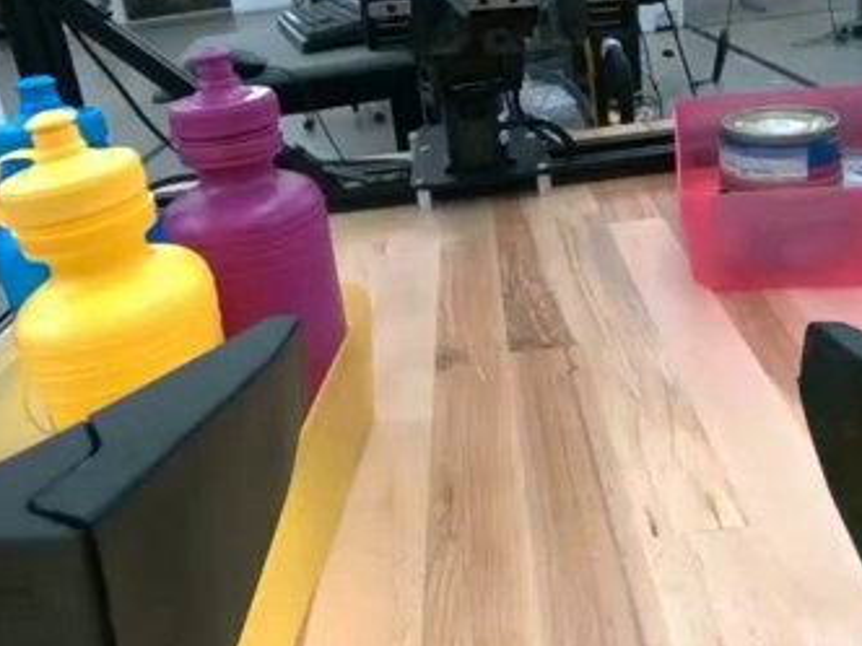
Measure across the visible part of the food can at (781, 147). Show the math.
Physical span ≈ 7.6 cm
Edges: (720, 147), (837, 147)
Apparent span = 837 - 720 = 117 px
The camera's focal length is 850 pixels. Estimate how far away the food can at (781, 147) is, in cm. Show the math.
Distance = focal length · physical span / apparent span = 850 · 7.6 / 117 = 55.2 cm
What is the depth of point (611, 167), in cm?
76.6
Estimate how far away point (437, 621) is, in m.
0.309
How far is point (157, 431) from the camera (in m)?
0.072
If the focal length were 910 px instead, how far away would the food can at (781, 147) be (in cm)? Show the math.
Distance = focal length · physical span / apparent span = 910 · 7.6 / 117 = 59.1 cm
